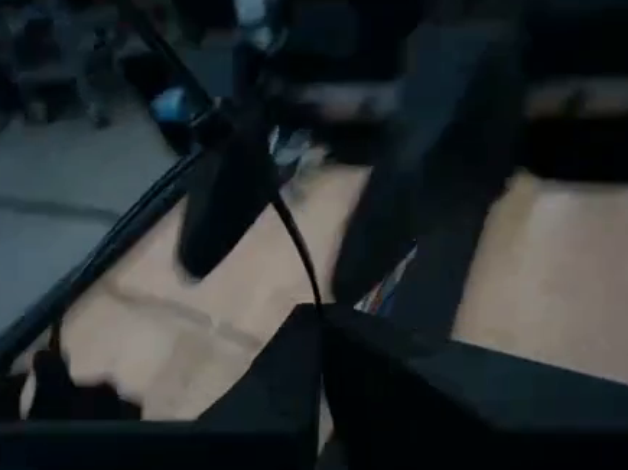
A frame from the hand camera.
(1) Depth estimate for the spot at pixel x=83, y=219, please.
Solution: Looking through the camera, the spot at pixel x=83, y=219 is about 218.9 centimetres away.
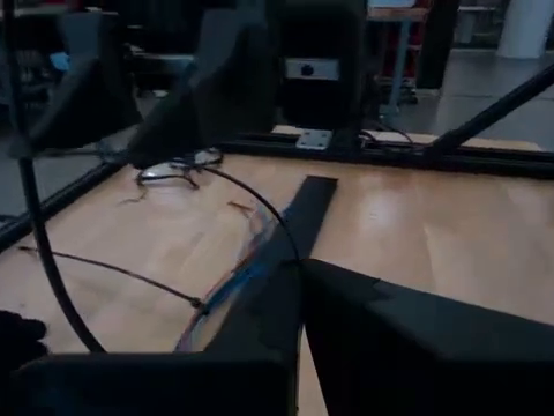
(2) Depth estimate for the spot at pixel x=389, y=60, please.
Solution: Looking through the camera, the spot at pixel x=389, y=60 is about 321.3 centimetres away.
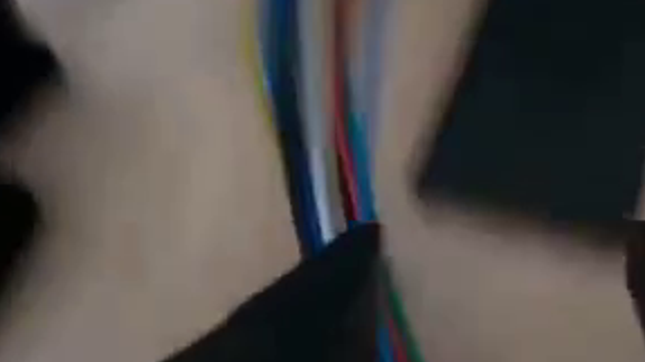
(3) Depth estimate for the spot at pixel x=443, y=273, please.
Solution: Looking through the camera, the spot at pixel x=443, y=273 is about 16.2 centimetres away.
